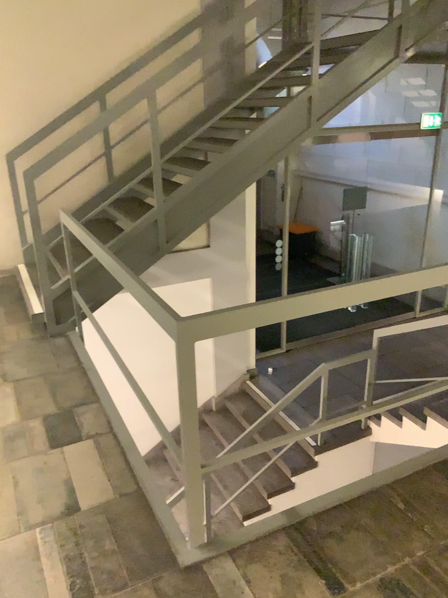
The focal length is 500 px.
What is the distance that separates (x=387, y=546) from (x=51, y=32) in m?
4.53

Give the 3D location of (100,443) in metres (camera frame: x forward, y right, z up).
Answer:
(2.35, -0.58, -0.71)

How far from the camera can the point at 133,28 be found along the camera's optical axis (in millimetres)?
4527

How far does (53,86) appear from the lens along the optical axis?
14.5 ft

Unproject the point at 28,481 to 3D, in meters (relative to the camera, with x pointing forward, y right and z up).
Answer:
(2.11, -0.83, -0.80)

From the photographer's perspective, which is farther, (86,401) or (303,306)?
(86,401)

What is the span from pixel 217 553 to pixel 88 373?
1559 millimetres

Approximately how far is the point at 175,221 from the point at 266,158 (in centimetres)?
88

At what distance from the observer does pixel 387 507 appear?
6.43 ft

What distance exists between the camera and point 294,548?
5.85 ft

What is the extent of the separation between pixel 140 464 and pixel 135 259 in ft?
5.75

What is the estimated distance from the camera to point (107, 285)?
11.9ft

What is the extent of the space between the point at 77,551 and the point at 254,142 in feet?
9.72

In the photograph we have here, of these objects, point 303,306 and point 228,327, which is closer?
point 228,327

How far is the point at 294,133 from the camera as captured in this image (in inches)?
152

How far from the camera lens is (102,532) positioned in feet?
6.10

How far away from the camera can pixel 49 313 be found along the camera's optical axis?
355cm

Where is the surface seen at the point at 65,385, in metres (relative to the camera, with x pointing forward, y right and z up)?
(2.89, -0.92, -0.54)

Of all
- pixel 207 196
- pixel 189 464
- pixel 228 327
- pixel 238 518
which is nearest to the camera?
pixel 228 327

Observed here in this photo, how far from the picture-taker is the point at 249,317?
1.60 m

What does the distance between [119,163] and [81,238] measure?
2.65 m

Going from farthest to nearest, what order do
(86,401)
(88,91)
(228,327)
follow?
(88,91) → (86,401) → (228,327)
